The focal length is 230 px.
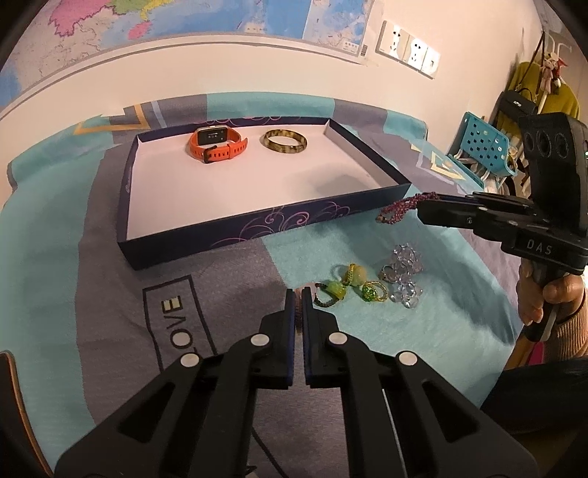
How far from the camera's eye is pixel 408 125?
0.53 meters

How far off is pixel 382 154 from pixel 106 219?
1.309 ft

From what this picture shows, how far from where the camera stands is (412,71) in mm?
410

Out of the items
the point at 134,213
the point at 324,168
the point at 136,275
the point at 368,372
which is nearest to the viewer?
the point at 368,372

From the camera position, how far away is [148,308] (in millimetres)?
123

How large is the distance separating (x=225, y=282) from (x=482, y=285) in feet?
0.92

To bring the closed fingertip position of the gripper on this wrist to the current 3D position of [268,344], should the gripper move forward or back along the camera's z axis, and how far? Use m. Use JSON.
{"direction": "back", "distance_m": 0.054}

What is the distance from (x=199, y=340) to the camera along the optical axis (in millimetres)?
120

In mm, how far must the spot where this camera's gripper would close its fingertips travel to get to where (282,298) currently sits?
26

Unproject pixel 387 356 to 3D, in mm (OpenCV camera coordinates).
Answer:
(35, 46, 73)

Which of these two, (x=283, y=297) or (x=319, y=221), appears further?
(x=319, y=221)

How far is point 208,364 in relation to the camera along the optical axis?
69mm

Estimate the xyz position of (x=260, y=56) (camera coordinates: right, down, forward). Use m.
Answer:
(-0.060, -0.306, 0.289)

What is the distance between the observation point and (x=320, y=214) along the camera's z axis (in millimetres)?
198

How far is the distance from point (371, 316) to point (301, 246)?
80mm

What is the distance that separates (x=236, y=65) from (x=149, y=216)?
11.54 inches

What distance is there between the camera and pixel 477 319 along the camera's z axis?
0.541 feet

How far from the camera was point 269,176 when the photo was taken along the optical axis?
240 mm

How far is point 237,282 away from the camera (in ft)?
0.50

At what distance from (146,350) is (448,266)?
11.14 inches

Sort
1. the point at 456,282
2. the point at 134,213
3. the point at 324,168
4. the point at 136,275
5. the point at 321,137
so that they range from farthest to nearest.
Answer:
the point at 321,137, the point at 324,168, the point at 456,282, the point at 134,213, the point at 136,275

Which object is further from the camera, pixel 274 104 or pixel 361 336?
pixel 274 104

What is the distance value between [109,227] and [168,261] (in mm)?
79

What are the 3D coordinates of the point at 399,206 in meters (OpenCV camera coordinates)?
(0.073, -0.021, 0.146)

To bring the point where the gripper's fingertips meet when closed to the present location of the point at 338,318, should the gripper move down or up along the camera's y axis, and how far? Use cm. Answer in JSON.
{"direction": "down", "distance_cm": 2.3}

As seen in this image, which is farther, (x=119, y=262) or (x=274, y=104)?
(x=274, y=104)

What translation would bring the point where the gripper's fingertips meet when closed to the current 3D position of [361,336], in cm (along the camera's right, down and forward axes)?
(4.6, 3.5, 1.2)
